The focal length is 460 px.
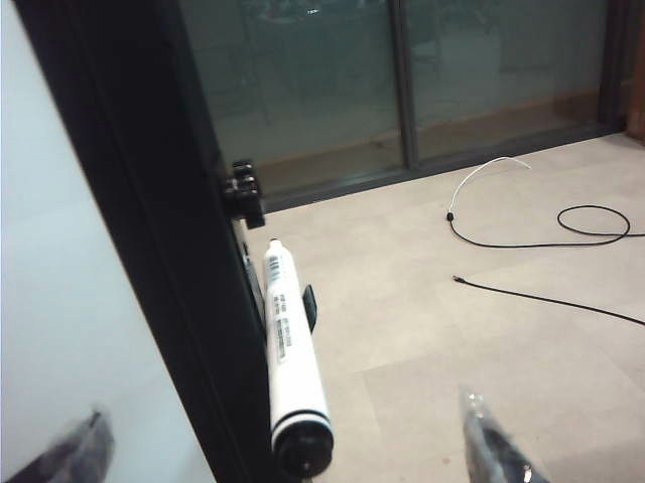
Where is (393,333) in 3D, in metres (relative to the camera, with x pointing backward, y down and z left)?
(-1.396, 0.286, -0.199)

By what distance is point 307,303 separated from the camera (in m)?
0.18

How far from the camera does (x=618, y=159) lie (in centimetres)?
219.6

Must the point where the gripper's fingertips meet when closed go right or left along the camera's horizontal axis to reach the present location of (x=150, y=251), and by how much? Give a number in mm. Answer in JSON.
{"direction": "left", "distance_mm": 45}

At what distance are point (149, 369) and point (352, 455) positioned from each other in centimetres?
100.4

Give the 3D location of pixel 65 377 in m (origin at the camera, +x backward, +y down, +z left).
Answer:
(-0.164, 0.049, 0.094)

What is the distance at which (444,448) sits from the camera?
103.4 cm

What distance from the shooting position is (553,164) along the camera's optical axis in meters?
2.28

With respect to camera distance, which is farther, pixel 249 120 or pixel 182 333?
pixel 249 120

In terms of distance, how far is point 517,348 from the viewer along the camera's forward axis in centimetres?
126.1

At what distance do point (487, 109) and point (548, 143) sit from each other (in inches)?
16.11

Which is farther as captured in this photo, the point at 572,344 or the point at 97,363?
the point at 572,344

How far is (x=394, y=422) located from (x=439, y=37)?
171.4 cm

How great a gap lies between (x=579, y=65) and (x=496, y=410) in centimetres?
190.3

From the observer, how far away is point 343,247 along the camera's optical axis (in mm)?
1912

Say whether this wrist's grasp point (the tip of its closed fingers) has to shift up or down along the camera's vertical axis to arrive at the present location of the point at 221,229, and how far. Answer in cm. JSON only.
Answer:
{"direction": "up", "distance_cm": 4.0}

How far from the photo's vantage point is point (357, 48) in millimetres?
2063

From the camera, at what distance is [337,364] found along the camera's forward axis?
1.32 m

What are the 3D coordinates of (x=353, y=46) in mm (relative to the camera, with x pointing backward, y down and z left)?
(-2056, -866, -111)

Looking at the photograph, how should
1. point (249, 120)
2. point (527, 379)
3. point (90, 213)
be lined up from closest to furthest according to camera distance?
point (90, 213), point (527, 379), point (249, 120)

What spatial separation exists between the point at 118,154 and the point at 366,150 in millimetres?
2223

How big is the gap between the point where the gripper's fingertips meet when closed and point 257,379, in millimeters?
70

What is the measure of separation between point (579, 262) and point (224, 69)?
5.269 ft

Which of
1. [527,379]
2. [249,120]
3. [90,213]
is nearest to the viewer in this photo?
[90,213]

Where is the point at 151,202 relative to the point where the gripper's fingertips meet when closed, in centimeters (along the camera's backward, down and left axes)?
(-3.2, -4.8, 4.0)

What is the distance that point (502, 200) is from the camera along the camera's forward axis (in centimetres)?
203.9

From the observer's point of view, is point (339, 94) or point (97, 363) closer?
point (97, 363)
